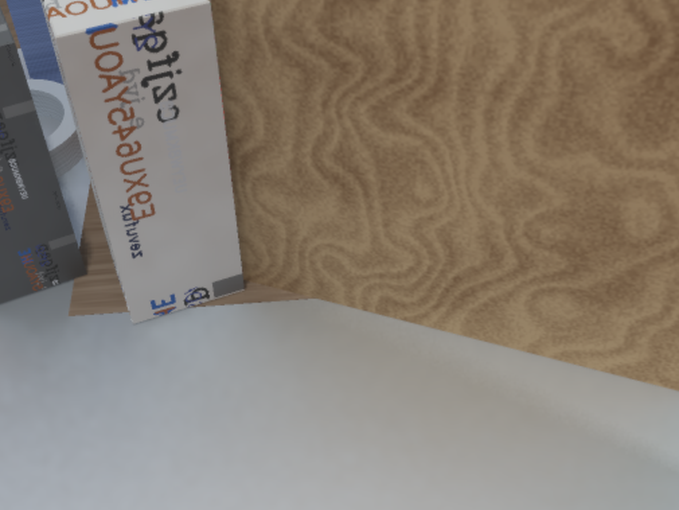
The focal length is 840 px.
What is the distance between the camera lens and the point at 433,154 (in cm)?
39.3

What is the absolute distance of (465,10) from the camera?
33.8 cm

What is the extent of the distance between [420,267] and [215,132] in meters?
0.129

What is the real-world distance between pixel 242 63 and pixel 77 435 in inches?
8.21

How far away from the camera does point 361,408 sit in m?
0.441

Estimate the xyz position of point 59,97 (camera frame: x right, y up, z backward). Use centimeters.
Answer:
(-20.5, 11.5, -59.8)

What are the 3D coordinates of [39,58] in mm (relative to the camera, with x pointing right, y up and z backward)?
(-229, 150, -622)

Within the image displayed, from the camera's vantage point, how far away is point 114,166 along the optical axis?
400mm

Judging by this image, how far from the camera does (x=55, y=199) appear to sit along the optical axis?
45.9 centimetres

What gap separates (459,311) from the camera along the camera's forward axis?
46.3 cm

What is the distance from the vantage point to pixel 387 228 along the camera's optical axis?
17.16 inches

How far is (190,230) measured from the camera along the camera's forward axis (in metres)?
0.448
